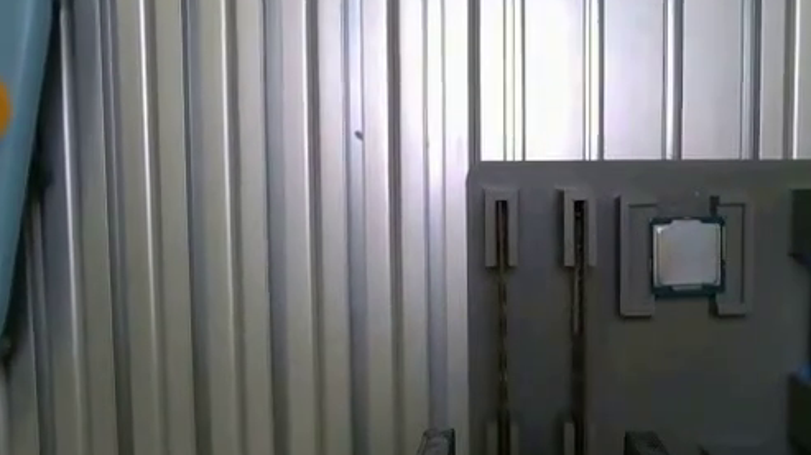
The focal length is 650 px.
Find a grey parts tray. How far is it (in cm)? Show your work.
Location: (693, 367)
Endpoints: (469, 363), (805, 363)
Size in the image = 805 - 469 = 336 px
True size ~ 16.7 cm
Depth = focal length * true size / size in the image = 650 * 16.7 / 336 = 32.3 cm
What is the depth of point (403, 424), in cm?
33.0
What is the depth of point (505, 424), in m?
0.314
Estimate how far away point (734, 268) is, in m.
0.311
